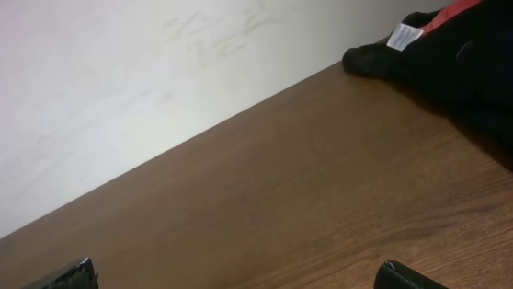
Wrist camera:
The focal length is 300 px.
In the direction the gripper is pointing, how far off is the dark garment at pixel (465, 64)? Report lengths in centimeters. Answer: 26.3 centimeters
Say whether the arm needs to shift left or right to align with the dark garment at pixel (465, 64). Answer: right
